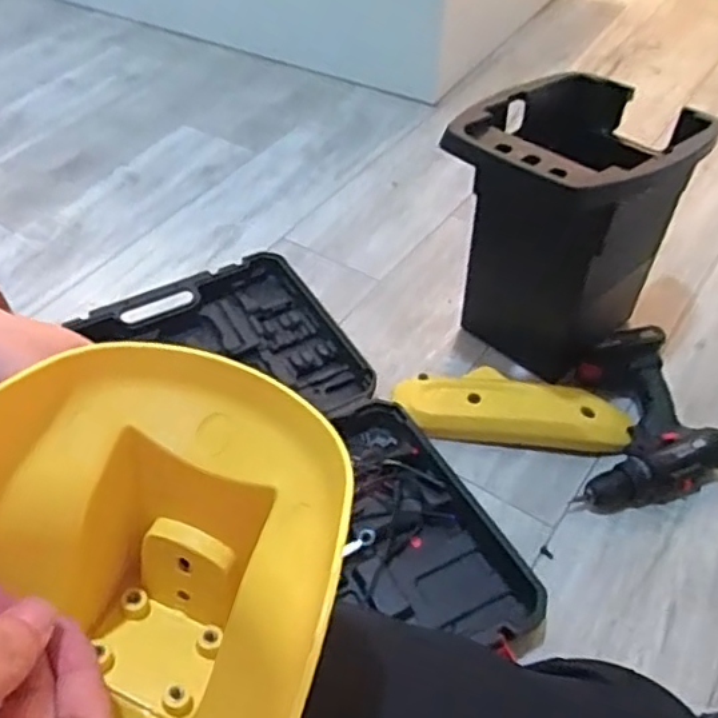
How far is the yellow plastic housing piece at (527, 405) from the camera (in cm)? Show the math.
Edges: (391, 394), (632, 422)
Physical size ≈ 31.4 cm
Apparent size = √((632 - 391)² + (422 - 394)²) = 243 px
Focal length ≈ 750 px
Distance from the camera = focal length · physical size / apparent size = 750 · 31.4 / 243 = 96.9 cm
